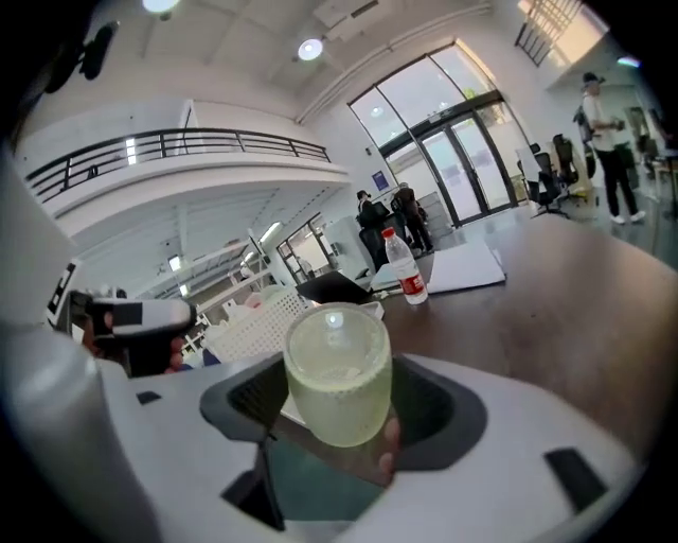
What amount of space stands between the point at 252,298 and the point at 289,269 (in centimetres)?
564.2

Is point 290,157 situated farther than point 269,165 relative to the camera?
Yes

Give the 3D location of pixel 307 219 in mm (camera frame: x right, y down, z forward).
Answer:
(-1089, -1873, 5065)

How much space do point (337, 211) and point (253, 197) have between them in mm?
2409

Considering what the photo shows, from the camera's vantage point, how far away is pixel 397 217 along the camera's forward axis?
147.4cm

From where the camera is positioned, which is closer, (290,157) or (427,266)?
(427,266)

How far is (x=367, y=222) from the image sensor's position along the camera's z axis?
164.1 cm

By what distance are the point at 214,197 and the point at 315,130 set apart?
12.203 feet

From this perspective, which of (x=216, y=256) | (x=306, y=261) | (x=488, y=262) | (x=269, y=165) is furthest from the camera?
(x=306, y=261)

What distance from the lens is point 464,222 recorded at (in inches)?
124.84

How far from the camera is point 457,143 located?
2500 millimetres

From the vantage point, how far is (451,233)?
325.1 centimetres

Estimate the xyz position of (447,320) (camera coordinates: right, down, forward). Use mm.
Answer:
(236, 100, 309)

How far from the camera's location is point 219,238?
3.236 meters

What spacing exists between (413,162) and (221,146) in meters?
3.953

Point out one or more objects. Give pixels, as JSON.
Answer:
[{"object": "cup", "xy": [335, 374]}]

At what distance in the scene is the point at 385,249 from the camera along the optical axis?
5.361 feet

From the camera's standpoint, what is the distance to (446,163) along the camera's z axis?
283.3 centimetres
